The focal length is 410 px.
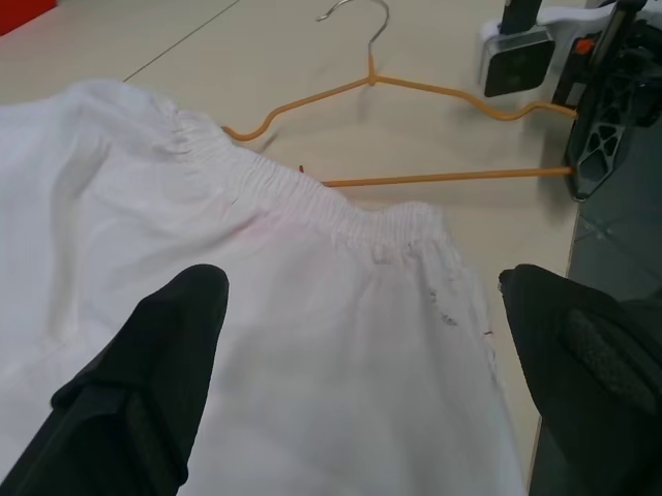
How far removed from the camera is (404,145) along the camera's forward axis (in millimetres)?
291

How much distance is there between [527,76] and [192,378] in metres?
0.267

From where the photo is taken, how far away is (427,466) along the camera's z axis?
6.61 inches

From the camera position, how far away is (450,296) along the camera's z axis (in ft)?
0.686

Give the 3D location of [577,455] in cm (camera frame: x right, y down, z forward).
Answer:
(4.3, 3.6, 7.0)

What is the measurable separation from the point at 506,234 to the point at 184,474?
217 millimetres

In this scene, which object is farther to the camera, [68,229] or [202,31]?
[202,31]

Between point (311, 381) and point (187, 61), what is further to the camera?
point (187, 61)

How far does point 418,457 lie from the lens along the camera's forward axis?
0.170 metres

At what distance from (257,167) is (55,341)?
153 millimetres

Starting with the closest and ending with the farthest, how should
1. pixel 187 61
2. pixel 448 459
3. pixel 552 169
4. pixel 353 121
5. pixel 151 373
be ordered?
pixel 151 373 → pixel 448 459 → pixel 552 169 → pixel 353 121 → pixel 187 61

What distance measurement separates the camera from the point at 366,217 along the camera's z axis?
9.57 inches

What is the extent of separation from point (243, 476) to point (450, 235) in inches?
6.42

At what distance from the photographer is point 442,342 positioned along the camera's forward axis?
7.77 inches

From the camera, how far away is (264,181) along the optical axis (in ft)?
0.868

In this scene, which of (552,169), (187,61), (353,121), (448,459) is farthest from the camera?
(187,61)

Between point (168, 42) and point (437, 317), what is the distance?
1.254ft

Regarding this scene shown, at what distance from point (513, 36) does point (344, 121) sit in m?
0.124

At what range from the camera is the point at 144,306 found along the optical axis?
76 millimetres

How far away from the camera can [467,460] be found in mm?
168

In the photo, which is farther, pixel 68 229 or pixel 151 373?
pixel 68 229

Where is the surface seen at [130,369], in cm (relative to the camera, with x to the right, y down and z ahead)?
(-3.0, 1.8, 6.2)

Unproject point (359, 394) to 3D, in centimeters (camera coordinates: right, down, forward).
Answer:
(1.3, 6.6, 18.6)
